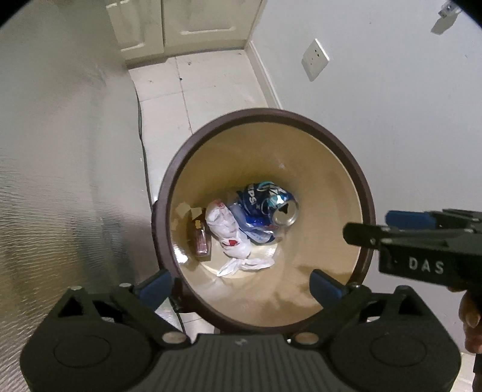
<question>Sorting the image centre and the socket by x descending, which comes first, the centre or the object? Return JSON.</question>
<answer>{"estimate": "the object"}</answer>
<question>Is more or less of the socket found on the photo's left half than on its right half? Return JSON.</question>
<answer>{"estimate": "less"}</answer>
